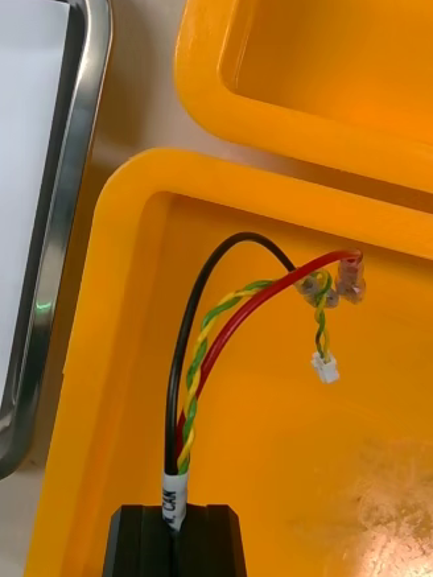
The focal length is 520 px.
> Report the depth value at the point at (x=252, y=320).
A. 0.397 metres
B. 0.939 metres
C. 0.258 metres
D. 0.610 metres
C. 0.258 metres
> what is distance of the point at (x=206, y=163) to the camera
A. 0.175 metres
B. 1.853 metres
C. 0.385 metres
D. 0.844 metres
A. 0.175 metres
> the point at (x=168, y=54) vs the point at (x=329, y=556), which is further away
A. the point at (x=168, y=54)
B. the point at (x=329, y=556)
B. the point at (x=329, y=556)
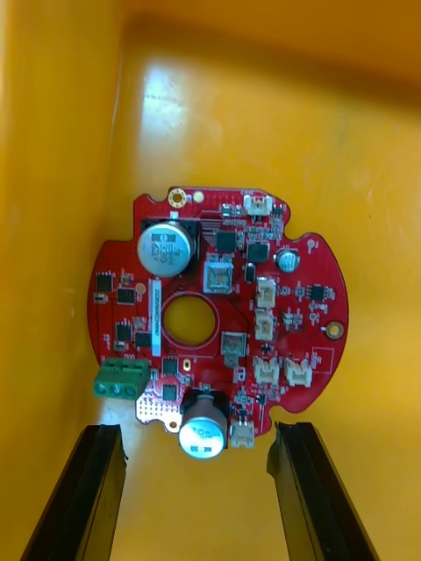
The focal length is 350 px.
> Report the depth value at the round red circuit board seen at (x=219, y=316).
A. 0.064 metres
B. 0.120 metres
B. 0.120 metres
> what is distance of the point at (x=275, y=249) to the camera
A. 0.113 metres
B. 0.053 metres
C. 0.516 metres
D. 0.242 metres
A. 0.113 metres
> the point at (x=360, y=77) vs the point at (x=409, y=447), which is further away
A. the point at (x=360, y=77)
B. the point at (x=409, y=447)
B. the point at (x=409, y=447)
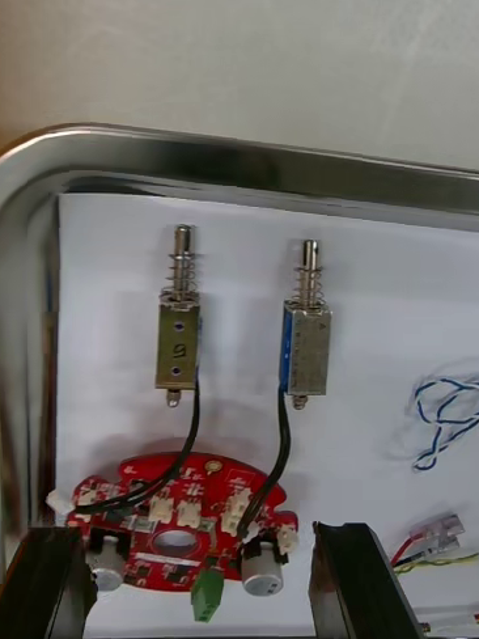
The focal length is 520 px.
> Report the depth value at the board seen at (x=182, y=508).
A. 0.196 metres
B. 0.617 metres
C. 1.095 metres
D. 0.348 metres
A. 0.196 metres
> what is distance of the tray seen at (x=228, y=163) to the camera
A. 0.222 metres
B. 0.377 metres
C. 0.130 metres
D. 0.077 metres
C. 0.130 metres
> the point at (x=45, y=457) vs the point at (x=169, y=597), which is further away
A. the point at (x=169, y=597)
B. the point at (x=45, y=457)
A. the point at (x=169, y=597)
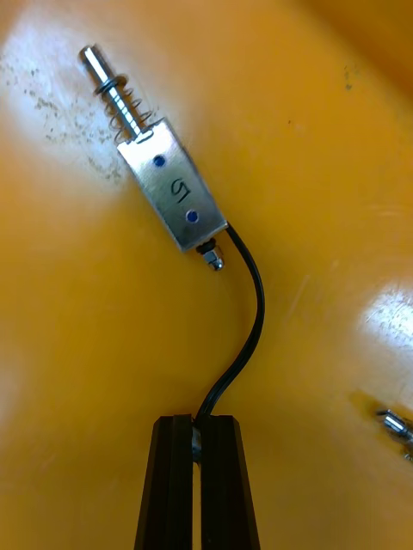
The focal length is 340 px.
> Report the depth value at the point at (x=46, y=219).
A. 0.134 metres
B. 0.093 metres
B. 0.093 metres
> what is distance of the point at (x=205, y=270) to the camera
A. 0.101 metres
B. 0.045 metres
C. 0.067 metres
A. 0.101 metres
